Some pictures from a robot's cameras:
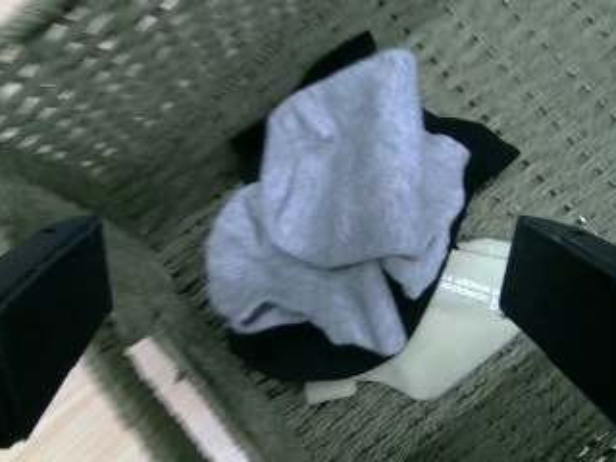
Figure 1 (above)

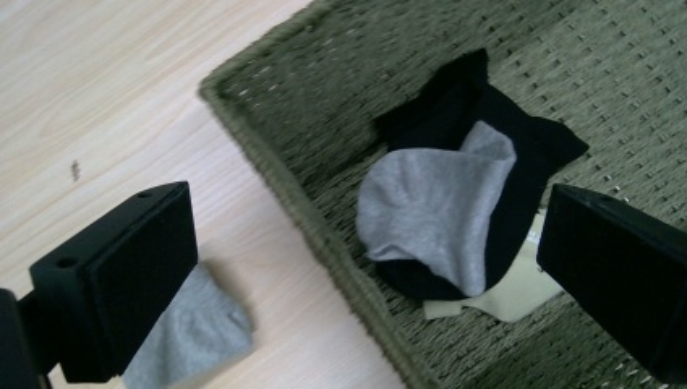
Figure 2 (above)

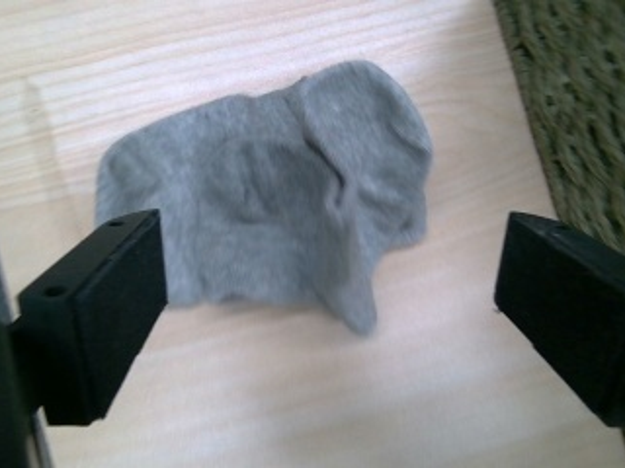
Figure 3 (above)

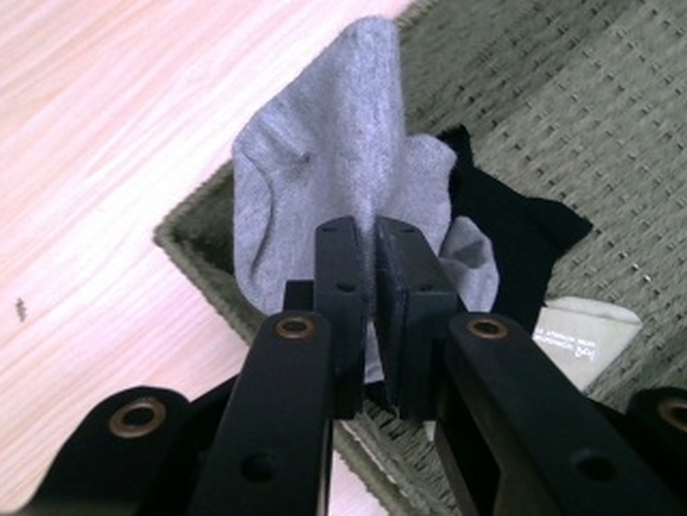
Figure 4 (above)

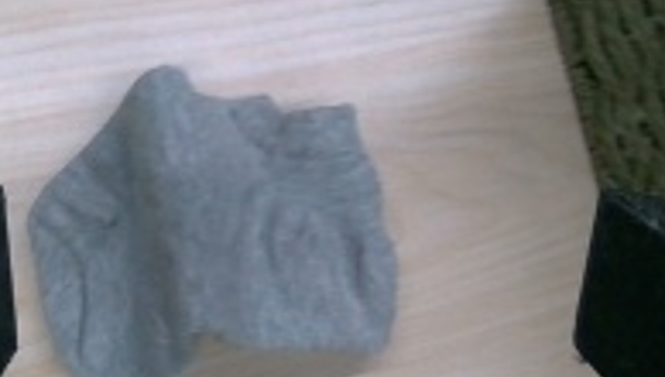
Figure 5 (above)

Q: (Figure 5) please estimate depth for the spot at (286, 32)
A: Approx. 238 mm.
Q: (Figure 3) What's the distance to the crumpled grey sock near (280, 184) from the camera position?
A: Approx. 181 mm.
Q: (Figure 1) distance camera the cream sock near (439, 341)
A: Approx. 206 mm.
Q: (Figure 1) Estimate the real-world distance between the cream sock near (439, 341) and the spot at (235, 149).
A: Approx. 142 mm.
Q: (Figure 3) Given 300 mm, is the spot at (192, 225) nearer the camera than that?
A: Yes.
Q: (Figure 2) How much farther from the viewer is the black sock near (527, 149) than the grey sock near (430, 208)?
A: Approx. 39 mm.
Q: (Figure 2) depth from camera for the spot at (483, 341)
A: Approx. 242 mm.
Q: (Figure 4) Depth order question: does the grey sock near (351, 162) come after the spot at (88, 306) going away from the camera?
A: No.
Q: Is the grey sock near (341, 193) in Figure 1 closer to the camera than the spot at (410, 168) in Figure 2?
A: Yes.
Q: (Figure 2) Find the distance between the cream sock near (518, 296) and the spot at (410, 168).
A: Approx. 115 mm.
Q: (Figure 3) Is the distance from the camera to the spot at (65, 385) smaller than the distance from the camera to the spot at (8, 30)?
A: Yes.
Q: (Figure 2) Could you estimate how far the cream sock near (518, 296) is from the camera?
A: Approx. 231 mm.
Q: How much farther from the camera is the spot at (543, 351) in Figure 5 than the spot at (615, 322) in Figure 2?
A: 161 mm.
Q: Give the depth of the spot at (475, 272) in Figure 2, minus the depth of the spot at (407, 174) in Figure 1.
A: 48 mm.
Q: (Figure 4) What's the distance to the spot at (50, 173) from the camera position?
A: Approx. 315 mm.
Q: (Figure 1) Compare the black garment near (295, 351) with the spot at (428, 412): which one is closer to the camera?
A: The black garment near (295, 351).
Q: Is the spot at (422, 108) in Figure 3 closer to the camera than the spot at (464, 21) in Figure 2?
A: Yes.
